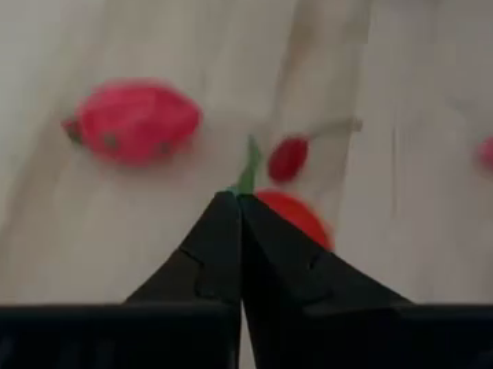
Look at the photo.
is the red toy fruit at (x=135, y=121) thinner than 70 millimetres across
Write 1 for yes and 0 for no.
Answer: 1
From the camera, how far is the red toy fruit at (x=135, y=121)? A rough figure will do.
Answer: about 235 millimetres
